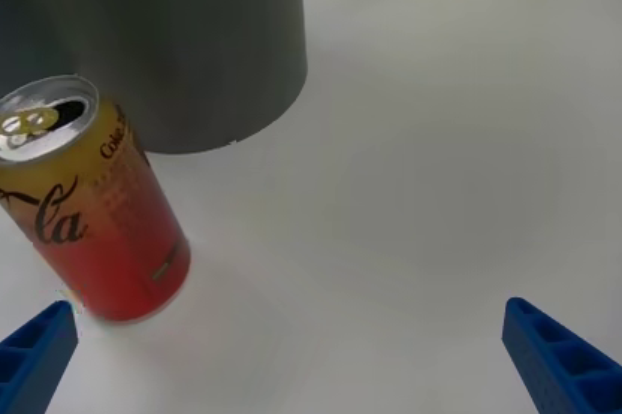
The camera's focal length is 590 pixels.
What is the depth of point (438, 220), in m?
0.329
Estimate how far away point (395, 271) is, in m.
0.310
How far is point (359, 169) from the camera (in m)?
0.365
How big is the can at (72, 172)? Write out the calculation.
Real size ≈ 12.8 cm
Endpoints: (10, 95), (172, 295)
Size in pixels = √((172 - 10)² + (295 - 95)²) = 257 px
